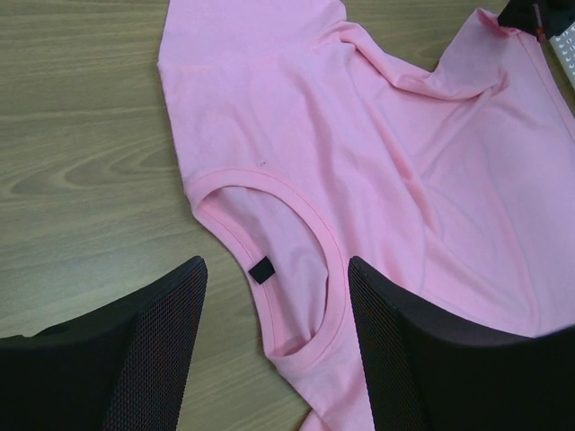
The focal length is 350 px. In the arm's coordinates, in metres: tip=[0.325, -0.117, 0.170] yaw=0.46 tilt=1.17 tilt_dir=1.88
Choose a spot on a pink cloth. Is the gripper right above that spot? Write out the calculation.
Pink cloth: pixel (326, 152)
Spot straight below the gripper: (221, 284)
Error right in the picture ≈ 0.095 m
Error up in the picture ≈ 0.129 m
Picture right, in the arm's axes = (cos(yaw), sin(yaw)) = (cos(0.46), sin(0.46)) = (0.896, 0.444)
Picture up, in the arm's axes = (-sin(yaw), cos(yaw)) = (-0.444, 0.896)
Move = error right · picture right + error up · picture up = 0.095 · (0.896, 0.444) + 0.129 · (-0.444, 0.896) = (0.028, 0.158) m
Target = tip + move = (0.325, -0.117) + (0.028, 0.158) = (0.353, 0.041) m
Length of the move = √(0.028² + 0.158²) = 0.160 m
Lined up (within 0.02 m)? 0.160 ≥ 0.02, so no
